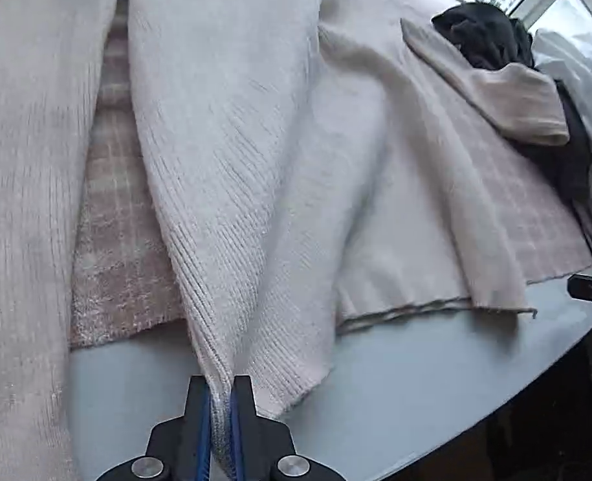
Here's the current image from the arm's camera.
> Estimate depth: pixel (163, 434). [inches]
Around 3.3 in.
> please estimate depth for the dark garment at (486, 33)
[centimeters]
It's roughly 53.1 cm from the lens.
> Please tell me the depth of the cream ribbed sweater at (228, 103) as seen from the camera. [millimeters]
About 207 mm.
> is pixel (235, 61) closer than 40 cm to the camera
yes
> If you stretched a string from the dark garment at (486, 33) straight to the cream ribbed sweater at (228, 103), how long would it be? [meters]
I'd say 0.546 m.
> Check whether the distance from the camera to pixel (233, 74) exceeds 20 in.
no
